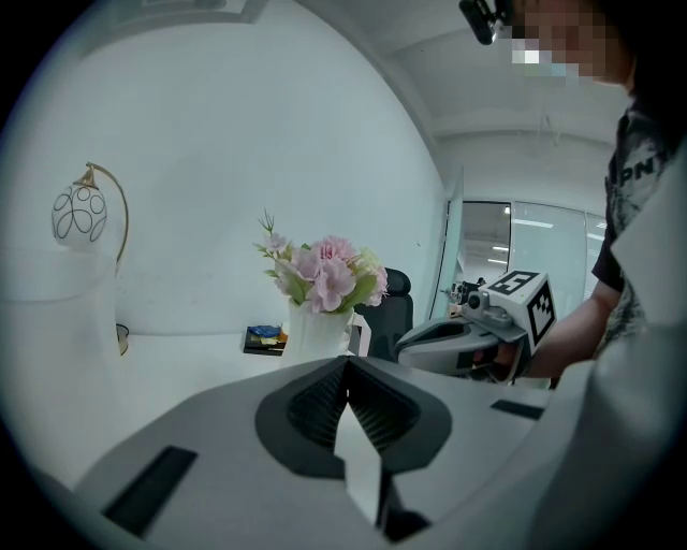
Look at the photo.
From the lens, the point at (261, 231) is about 19.4 inches away.
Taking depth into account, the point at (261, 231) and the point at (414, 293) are 59.4 inches apart.
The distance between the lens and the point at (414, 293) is 62.2 inches.
